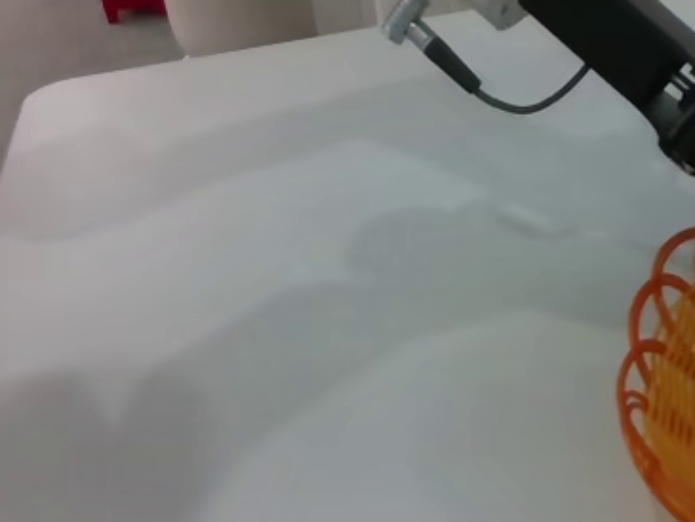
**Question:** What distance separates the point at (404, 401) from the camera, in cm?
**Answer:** I'd say 39.2 centimeters.

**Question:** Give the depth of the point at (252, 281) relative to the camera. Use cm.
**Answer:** I'd estimate 48.0 centimeters.

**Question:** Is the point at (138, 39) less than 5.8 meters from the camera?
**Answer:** yes

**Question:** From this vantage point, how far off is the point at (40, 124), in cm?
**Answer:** Its depth is about 67.2 centimeters.

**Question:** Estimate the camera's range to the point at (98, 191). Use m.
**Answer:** Roughly 0.582 meters.

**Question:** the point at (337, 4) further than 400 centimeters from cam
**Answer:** no

